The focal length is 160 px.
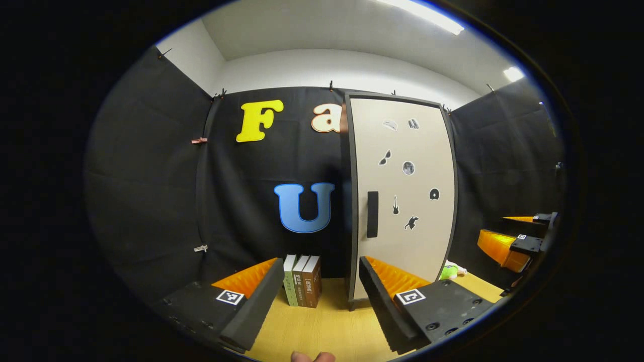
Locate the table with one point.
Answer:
[322, 327]

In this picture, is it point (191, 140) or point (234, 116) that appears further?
point (234, 116)

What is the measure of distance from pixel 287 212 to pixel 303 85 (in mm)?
945

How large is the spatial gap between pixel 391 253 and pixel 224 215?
83.9cm

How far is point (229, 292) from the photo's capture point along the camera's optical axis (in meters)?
0.067

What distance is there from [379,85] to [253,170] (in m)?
1.079

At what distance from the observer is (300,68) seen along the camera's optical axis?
2.999 feet

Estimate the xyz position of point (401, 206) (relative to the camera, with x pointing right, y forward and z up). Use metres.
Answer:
(0.234, 0.426, -0.078)

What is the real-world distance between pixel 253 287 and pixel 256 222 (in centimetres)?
80.3

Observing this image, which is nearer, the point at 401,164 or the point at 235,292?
the point at 235,292

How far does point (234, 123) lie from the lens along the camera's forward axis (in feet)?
2.649

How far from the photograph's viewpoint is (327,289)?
68.3cm

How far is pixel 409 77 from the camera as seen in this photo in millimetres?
901

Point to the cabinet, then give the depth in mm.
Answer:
(403, 196), 427 mm

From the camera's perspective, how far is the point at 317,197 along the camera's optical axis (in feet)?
2.829

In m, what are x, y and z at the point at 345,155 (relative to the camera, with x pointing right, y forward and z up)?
(0.086, 0.559, 0.115)

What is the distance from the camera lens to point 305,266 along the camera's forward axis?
1.803 feet

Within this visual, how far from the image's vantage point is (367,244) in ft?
1.430

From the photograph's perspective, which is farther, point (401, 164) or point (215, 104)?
point (215, 104)
